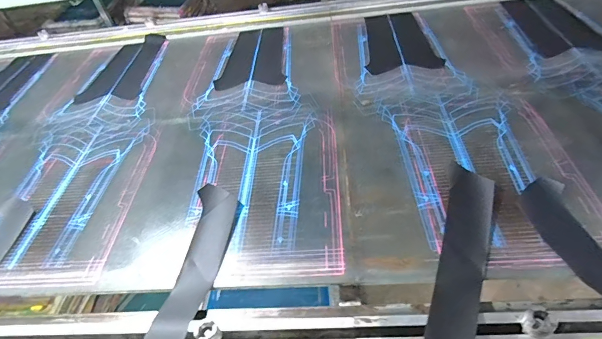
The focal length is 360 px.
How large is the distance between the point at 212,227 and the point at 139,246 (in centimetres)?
15.0

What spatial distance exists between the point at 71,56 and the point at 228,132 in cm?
87.7

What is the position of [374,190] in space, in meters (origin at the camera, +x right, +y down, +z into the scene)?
(0.155, 0.045, 0.756)

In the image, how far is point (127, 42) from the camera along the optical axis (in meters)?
1.38

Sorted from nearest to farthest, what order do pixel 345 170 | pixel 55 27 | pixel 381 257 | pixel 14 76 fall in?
pixel 381 257 → pixel 345 170 → pixel 14 76 → pixel 55 27

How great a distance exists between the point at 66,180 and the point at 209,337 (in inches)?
23.60

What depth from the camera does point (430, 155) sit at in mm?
800

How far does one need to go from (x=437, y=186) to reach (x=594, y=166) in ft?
1.01

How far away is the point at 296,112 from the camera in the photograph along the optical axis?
967mm

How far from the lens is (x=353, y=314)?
57.6 cm

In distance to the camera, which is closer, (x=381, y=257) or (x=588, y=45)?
(x=381, y=257)

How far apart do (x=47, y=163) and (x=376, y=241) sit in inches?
33.68

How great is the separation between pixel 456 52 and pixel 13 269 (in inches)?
49.06

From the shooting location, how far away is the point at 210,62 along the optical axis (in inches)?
46.89

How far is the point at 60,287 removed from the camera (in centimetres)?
68.0

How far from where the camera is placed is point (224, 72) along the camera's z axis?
1147 millimetres

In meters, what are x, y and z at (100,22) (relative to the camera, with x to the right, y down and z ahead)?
(-1.190, -0.871, 2.120)

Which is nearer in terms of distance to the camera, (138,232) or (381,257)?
(381,257)

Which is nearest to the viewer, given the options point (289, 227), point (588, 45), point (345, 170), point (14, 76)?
point (289, 227)

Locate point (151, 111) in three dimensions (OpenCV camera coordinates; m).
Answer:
(-0.436, -0.169, 1.042)

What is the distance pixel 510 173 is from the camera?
74.1 centimetres

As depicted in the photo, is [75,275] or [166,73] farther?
[166,73]

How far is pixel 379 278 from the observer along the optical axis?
635 mm
